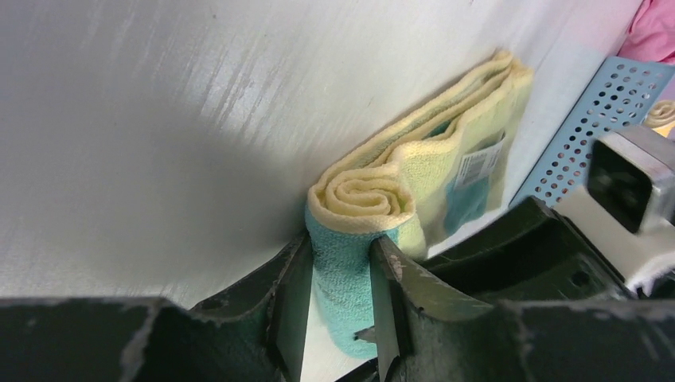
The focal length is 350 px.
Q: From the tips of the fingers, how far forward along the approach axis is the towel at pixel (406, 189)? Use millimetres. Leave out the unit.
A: 11
